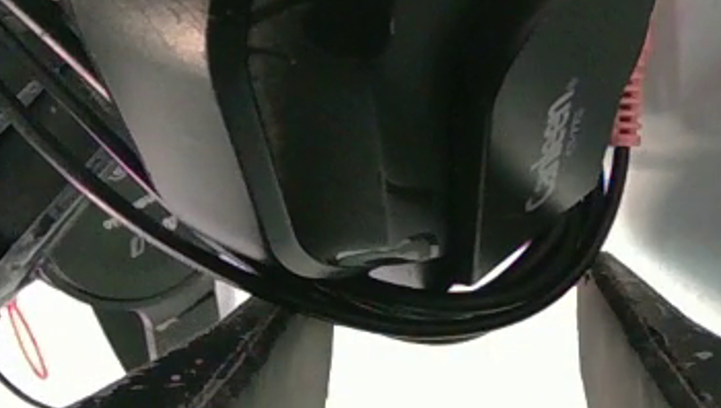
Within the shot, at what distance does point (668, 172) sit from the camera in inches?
5.60

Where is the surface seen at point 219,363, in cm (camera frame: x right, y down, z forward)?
(-1.5, 1.7, 9.9)

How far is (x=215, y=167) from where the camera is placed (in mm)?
93

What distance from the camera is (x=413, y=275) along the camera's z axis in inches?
4.62

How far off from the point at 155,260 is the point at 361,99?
206 millimetres

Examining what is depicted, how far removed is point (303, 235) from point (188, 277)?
0.657 feet

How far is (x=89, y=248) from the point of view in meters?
0.273

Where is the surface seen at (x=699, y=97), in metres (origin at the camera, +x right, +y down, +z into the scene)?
(0.053, -0.017, 0.133)

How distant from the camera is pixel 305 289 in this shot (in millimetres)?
117

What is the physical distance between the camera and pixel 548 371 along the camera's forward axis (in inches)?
7.16

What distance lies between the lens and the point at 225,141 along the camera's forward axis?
8.9cm

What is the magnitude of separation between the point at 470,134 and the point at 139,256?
0.201 meters

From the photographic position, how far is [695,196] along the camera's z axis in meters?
0.138

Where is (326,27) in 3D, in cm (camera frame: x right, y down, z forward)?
(-0.3, -1.7, 8.3)

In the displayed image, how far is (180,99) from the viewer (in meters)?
0.088

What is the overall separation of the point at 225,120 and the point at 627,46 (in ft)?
0.161

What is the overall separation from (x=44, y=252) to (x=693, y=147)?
0.143m
